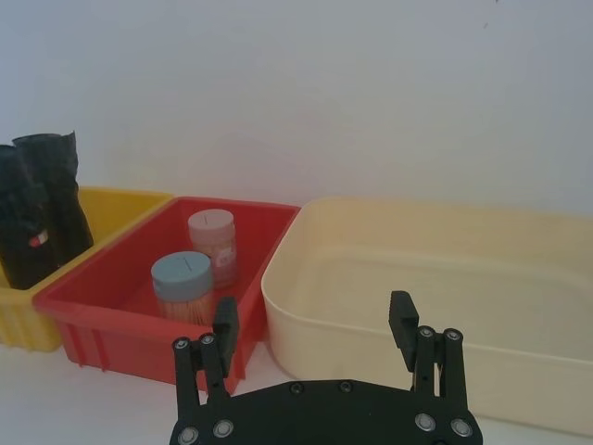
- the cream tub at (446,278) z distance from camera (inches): 17.0
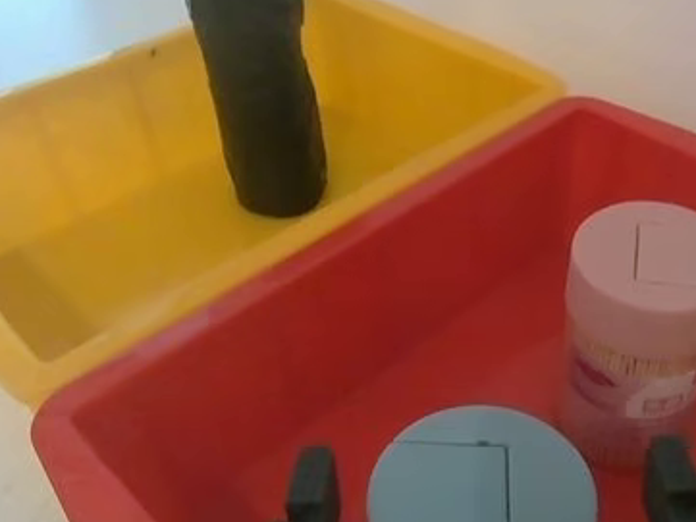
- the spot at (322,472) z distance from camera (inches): 6.5
